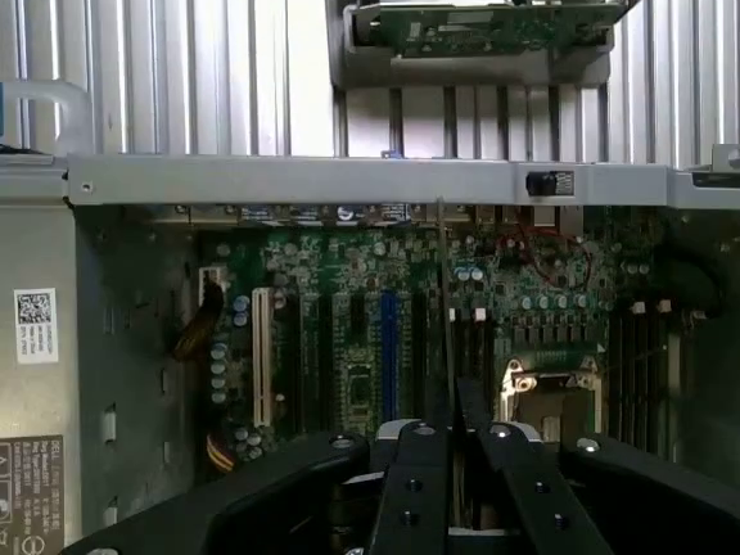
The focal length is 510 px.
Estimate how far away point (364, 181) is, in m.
0.19
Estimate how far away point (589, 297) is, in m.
0.37
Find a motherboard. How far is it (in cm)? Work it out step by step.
Position in the image: (329, 339)
Endpoints: (211, 345), (608, 321)
Apparent size = sqrt((608 - 211)^2 + (345 - 321)^2) = 398 px
Real size ≈ 27.6 cm
Depth = focal length * real size / apparent size = 510 * 27.6 / 398 = 35.4 cm
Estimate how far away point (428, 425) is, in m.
0.12
